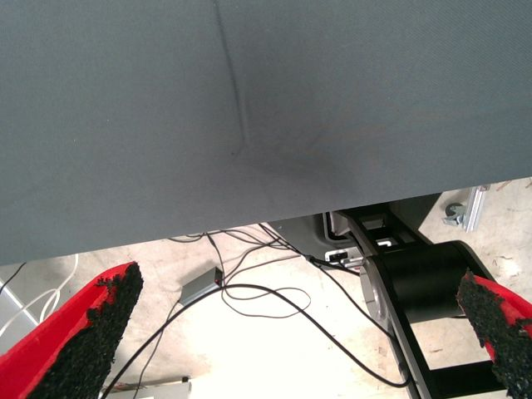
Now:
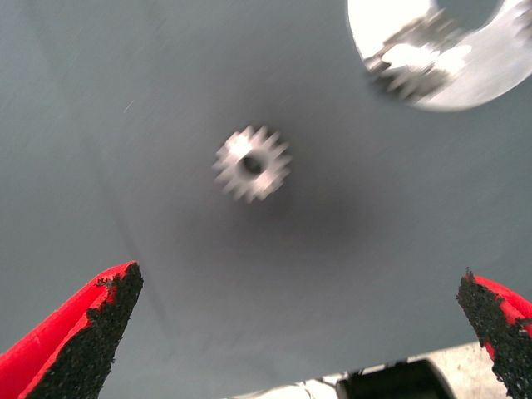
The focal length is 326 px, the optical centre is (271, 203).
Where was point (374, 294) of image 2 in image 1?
[486, 89]
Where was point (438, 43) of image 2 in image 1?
out of view
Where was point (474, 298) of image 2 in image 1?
on the gripper
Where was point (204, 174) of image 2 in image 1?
out of view
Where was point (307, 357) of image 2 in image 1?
[389, 169]
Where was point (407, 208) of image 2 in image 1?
out of view
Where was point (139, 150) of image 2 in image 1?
out of view
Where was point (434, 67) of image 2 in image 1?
out of view
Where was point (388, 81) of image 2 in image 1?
out of view
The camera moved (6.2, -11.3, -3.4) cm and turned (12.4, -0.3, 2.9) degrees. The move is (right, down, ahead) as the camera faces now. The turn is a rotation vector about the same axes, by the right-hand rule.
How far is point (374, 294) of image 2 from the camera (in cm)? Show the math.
In image 1: (486, 89)
Lens distortion: small
Corrected for the turn = (486, 89) rotated by (-12.4, 0.3, -2.9) degrees = (473, 153)
Parallax in y = 153 − 294 = -141 px
Pixels from centre = 153 − 203 = -50 px
Depth = (focal length × move down − pixels from centre × move ahead) / parallax = (326 × (-11.3) − (-50) × (-3.4)) / (-141) = (-3683.8 − 170) / (-141) = -3853.8 / (-141) = 27.3 cm
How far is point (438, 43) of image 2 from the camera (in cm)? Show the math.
In image 1: out of view, so can't triangulate
Estimated depth ≈ 17.8 cm
